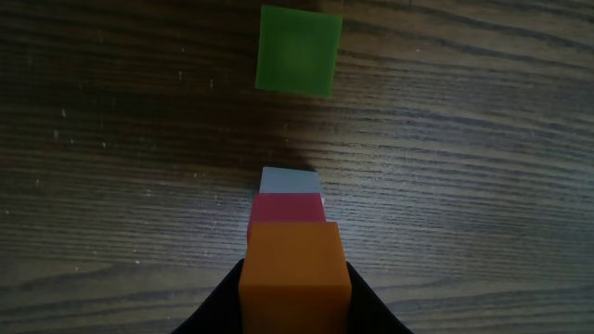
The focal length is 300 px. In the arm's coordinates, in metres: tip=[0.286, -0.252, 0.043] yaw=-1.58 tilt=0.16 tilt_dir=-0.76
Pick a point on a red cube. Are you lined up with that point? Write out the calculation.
Red cube: at (286, 209)
Spot straight below the gripper: (291, 279)
Offset right in the image ≈ 0.000 m
Offset up in the image ≈ 0.015 m
Image right, in the arm's axes = (cos(yaw), sin(yaw)) = (cos(-1.58), sin(-1.58)) = (-0.009, -1.000)
Image up, in the arm's axes = (-sin(yaw), cos(yaw)) = (1.000, -0.009)
Move = offset right × image right + offset up × image up = 0.000 × (-0.009, -1.000) + 0.015 × (1.000, -0.009) = (0.015, 0.000) m
New position = tip + move = (0.286, -0.252) + (0.015, 0.000) = (0.301, -0.252) m
Distance to move = √(0.015² + 0.000²) = 0.015 m
Lined up (within 0.02 m)? 0.015 < 0.02, so yes
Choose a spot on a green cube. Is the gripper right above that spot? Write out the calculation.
Green cube: at (299, 50)
Spot straight below the gripper: (291, 279)
Offset right in the image ≈ 0.005 m
Offset up in the image ≈ 0.069 m
Image right, in the arm's axes = (cos(yaw), sin(yaw)) = (cos(-1.58), sin(-1.58)) = (-0.009, -1.000)
Image up, in the arm's axes = (-sin(yaw), cos(yaw)) = (1.000, -0.009)
Move = offset right × image right + offset up × image up = 0.005 × (-0.009, -1.000) + 0.069 × (1.000, -0.009) = (0.069, -0.006) m
New position = tip + move = (0.286, -0.252) + (0.069, -0.006) = (0.355, -0.258) m
Distance to move = √(0.069² + (-0.006)²) = 0.069 m
Lined up (within 0.02 m)? 0.069 ≥ 0.02, so no
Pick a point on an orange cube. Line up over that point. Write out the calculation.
Orange cube: at (295, 273)
Spot straight below the gripper: (291, 279)
Offset right in the image ≈ 0.001 m
Offset up in the image ≈ 0.015 m
Image right, in the arm's axes = (cos(yaw), sin(yaw)) = (cos(-1.58), sin(-1.58)) = (-0.009, -1.000)
Image up, in the arm's axes = (-sin(yaw), cos(yaw)) = (1.000, -0.009)
Move = offset right × image right + offset up × image up = 0.001 × (-0.009, -1.000) + 0.015 × (1.000, -0.009) = (0.015, -0.001) m
New position = tip + move = (0.286, -0.252) + (0.015, -0.001) = (0.301, -0.253) m
Distance to move = √(0.015² + (-0.001)²) = 0.015 m
Lined up before moving (within 0.02 m)? 0.015 < 0.02, so yes
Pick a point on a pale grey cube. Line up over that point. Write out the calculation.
Pale grey cube: at (289, 179)
Spot straight below the gripper: (291, 279)
Offset right in the image ≈ 0.002 m
Offset up in the image ≈ 0.016 m
Image right, in the arm's axes = (cos(yaw), sin(yaw)) = (cos(-1.58), sin(-1.58)) = (-0.009, -1.000)
Image up, in the arm's axes = (-sin(yaw), cos(yaw)) = (1.000, -0.009)
Move = offset right × image right + offset up × image up = 0.002 × (-0.009, -1.000) + 0.016 × (1.000, -0.009) = (0.016, -0.002) m
New position = tip + move = (0.286, -0.252) + (0.016, -0.002) = (0.302, -0.254) m
Distance to move = √(0.016² + (-0.002)²) = 0.016 m
Lined up before moving (within 0.02 m)? 0.016 < 0.02, so yes
